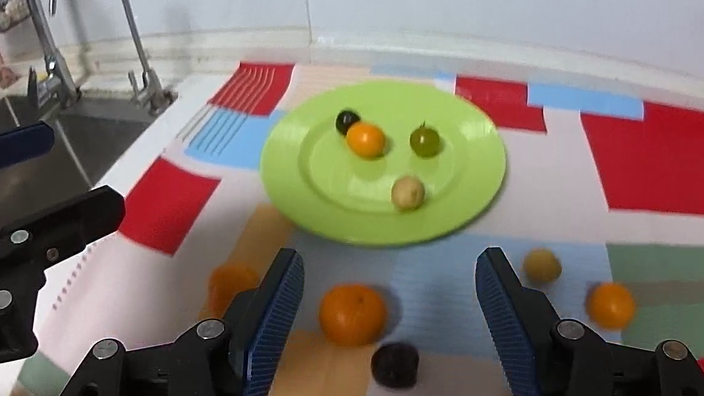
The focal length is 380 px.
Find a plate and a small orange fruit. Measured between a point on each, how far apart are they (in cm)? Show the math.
Plate: pixel (338, 195), depth ≈ 31.2 cm
Small orange fruit: pixel (365, 137), depth ≈ 33.3 cm
Difference across the image ≈ 5.4 cm
Depth difference = 33.3 - 31.2 = 2.1 cm
Distance = √(difference across the image² + depth difference²) = √(5.4² + 2.1²) = 5.8 cm
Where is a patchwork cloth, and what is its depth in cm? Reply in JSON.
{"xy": [648, 198], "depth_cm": 30.2}
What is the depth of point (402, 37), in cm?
44.3
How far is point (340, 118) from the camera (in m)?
0.364
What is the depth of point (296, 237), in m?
0.284
